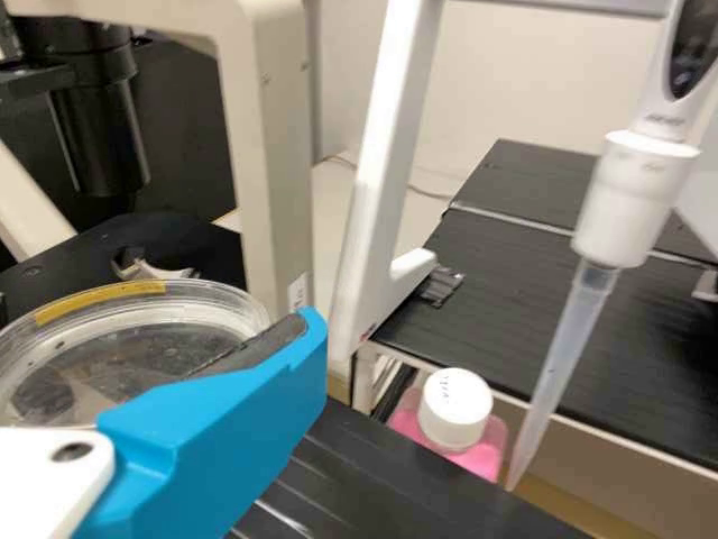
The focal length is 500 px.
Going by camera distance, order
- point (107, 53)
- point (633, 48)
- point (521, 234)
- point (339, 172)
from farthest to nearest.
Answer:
point (339, 172) > point (633, 48) > point (521, 234) > point (107, 53)

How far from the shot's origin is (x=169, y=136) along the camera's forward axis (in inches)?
31.98

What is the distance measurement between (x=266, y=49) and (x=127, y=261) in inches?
10.17

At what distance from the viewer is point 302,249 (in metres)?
0.30

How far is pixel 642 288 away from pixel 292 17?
385 mm

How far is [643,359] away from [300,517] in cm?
27.2

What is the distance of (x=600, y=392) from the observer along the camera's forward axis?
1.134 feet

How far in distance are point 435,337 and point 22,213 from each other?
35.0 cm

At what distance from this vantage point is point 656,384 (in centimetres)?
35.4

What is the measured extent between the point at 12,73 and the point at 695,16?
30.9 centimetres

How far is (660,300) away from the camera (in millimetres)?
440

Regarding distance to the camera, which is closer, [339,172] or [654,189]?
[654,189]

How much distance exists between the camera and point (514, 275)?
465 mm

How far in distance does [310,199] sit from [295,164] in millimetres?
30

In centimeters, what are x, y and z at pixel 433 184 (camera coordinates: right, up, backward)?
(13.8, 15.6, -94.2)

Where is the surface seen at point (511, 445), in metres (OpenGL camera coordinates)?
(0.100, -0.116, -0.334)

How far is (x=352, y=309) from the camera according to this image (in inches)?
12.85

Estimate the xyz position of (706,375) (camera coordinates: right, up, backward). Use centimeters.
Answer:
(24.7, -7.6, -36.2)

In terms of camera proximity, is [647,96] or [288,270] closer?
[647,96]

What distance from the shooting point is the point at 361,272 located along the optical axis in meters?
0.32

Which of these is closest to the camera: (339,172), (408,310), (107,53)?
(107,53)

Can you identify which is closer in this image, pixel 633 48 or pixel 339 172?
pixel 633 48

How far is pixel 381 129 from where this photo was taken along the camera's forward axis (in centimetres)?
29.5
